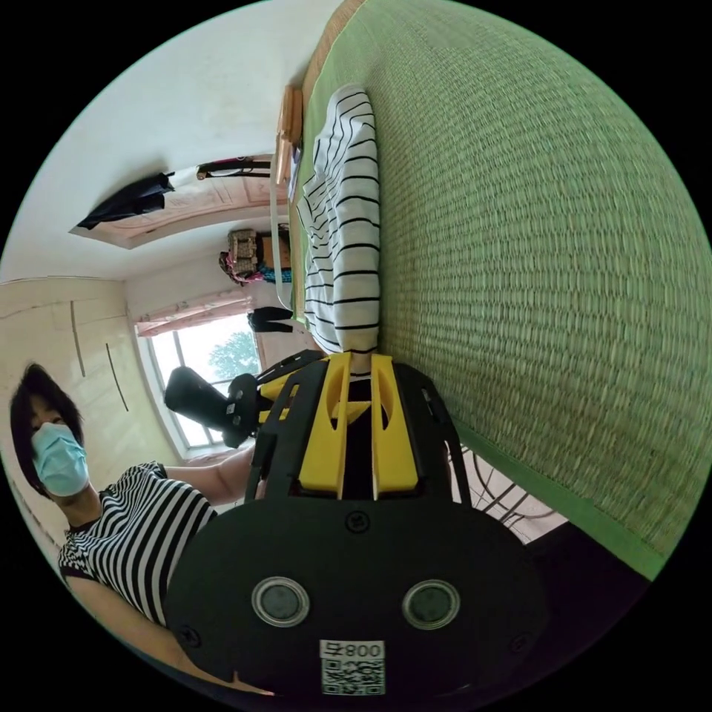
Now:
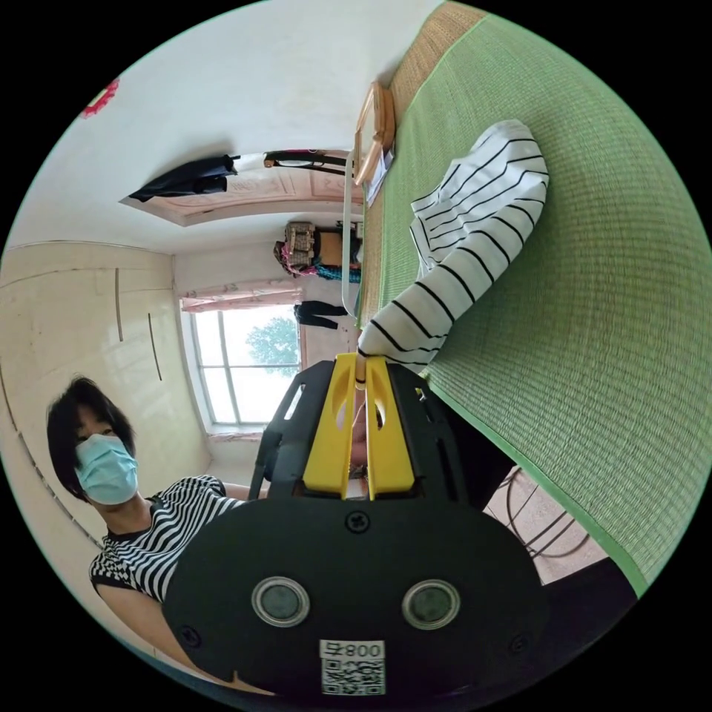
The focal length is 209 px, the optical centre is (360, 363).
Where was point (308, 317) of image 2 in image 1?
[263, 324]
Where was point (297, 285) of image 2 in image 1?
[246, 294]
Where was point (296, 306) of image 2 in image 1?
[249, 315]
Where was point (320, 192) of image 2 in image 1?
[256, 197]
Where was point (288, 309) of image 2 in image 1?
[241, 320]
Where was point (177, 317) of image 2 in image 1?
[134, 343]
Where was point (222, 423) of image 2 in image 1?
[196, 447]
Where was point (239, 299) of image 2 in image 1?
[192, 316]
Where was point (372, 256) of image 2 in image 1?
[296, 250]
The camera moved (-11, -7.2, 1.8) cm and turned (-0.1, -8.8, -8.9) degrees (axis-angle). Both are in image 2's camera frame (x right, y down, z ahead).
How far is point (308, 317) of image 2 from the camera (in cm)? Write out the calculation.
Same point in image 1: (263, 324)
Lens distortion: too large to triangulate
Depth by eye ≈ 284.5 cm
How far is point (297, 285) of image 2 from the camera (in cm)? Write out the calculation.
Same point in image 1: (246, 294)
Lens distortion: too large to triangulate
Depth by eye ≈ 268.6 cm
